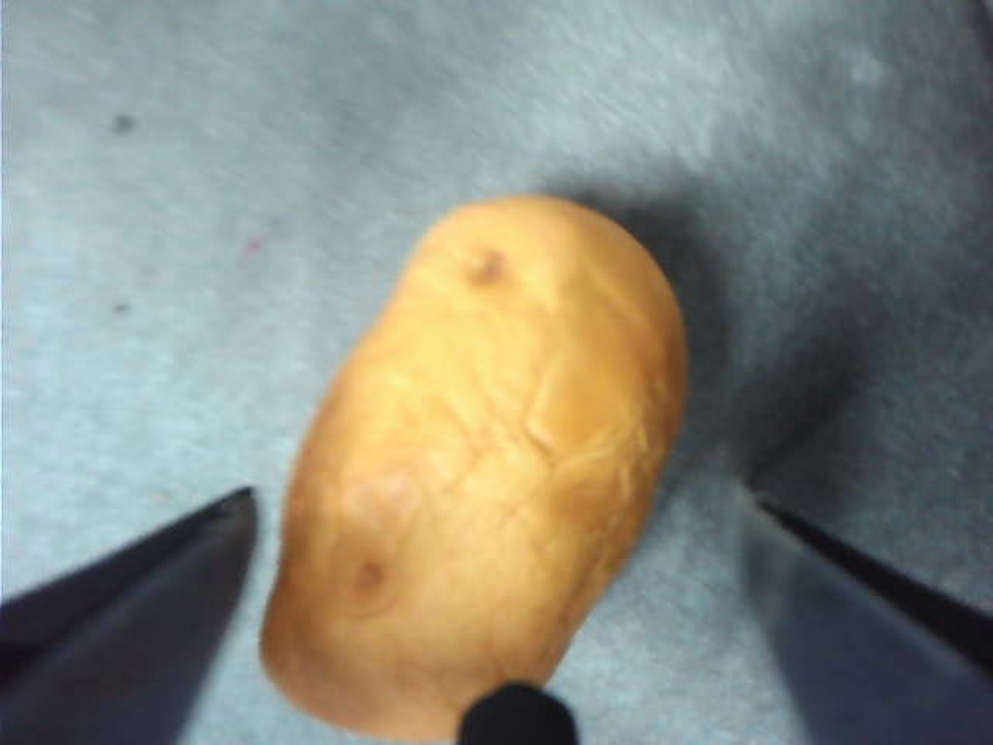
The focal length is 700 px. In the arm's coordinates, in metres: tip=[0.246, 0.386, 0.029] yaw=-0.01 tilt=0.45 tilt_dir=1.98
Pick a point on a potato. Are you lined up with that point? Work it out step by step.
Potato: at (487, 446)
Spot straight below the gripper: (508, 505)
Offset right in the image ≈ 0.004 m
Offset up in the image ≈ 0.014 m
Image right, in the arm's axes = (cos(yaw), sin(yaw)) = (cos(-0.01), sin(-0.01)) = (1.000, -0.010)
Image up, in the arm's axes = (-sin(yaw), cos(yaw)) = (0.010, 1.000)
Move = offset right * image right + offset up * image up = 0.004 * (1.000, -0.010) + 0.014 * (0.010, 1.000) = (0.004, 0.014) m
Target = tip + move = (0.246, 0.386) + (0.004, 0.014) = (0.250, 0.400) m
Length of the move = sqrt(0.004^2 + 0.014^2) = 0.015 m
Lined up (within 0.02 m)? 0.015 < 0.02, so yes
